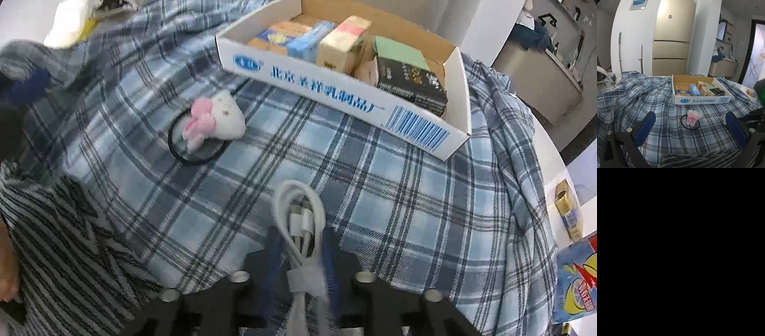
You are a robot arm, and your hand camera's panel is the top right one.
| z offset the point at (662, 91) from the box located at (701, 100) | 51 millimeters |
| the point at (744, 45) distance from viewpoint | 1519 millimeters |
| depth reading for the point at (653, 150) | 136 millimeters |
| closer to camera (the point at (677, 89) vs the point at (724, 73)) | the point at (677, 89) |
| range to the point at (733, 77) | 1972 millimeters |
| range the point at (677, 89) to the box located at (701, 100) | 112 millimeters |
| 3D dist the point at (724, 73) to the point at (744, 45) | 993 millimeters |
